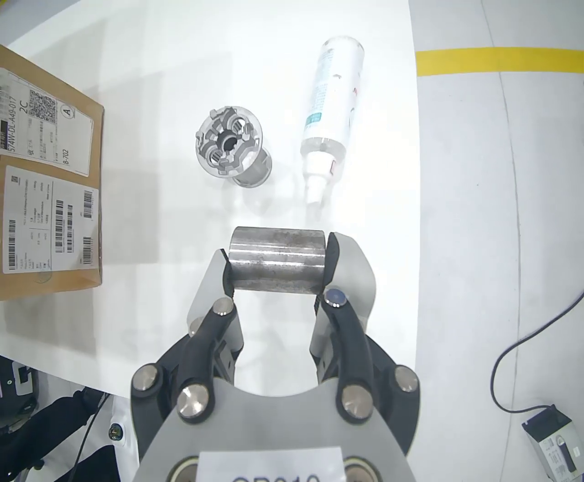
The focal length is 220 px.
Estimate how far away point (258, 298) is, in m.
0.23
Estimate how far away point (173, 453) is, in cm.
4.9
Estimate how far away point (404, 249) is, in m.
0.20
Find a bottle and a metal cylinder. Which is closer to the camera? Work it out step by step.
Bottle: at (333, 101), depth: about 17.5 cm
Metal cylinder: at (273, 273), depth: about 11.1 cm
Compare the depths: 11.1 < 17.5
Closer: metal cylinder
